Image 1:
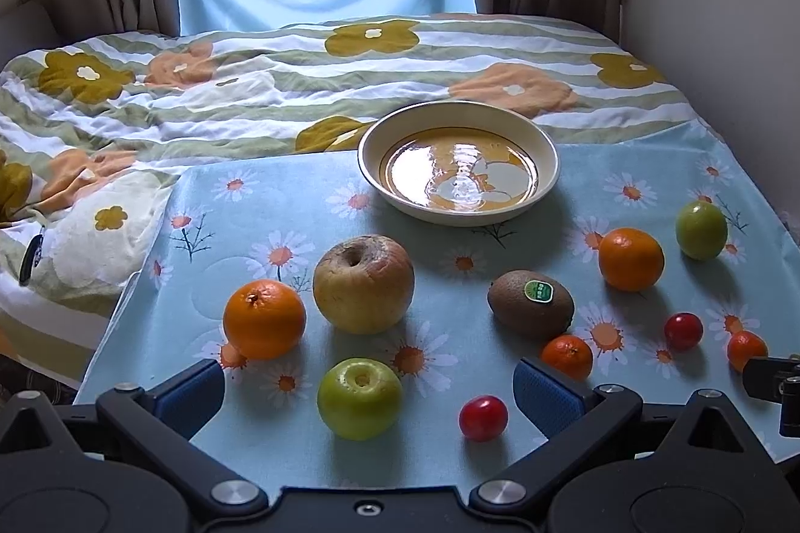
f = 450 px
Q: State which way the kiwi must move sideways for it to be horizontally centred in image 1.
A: left
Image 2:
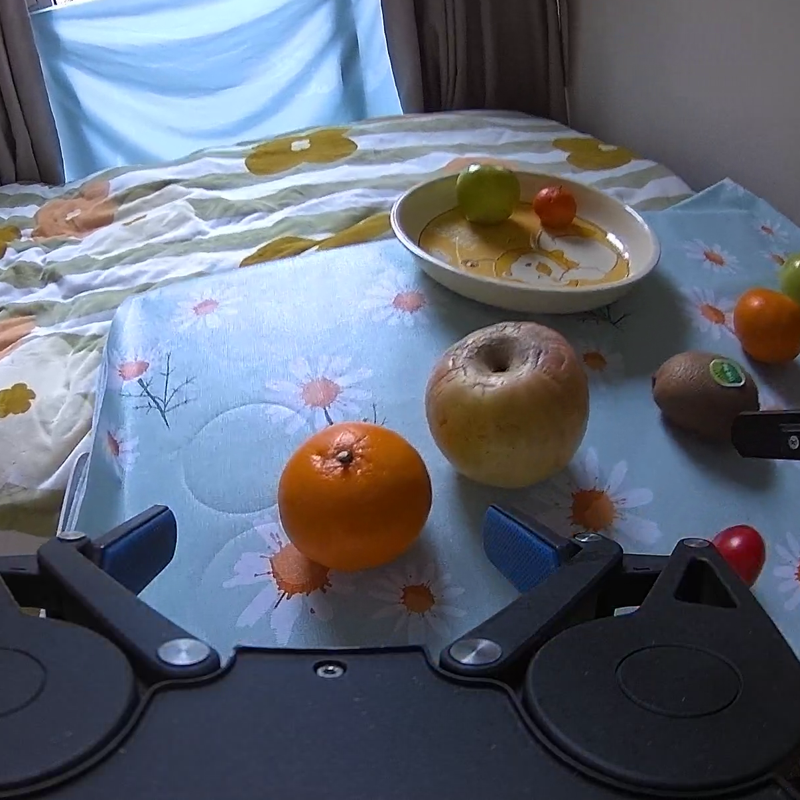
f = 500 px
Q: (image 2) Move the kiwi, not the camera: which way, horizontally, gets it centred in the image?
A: left
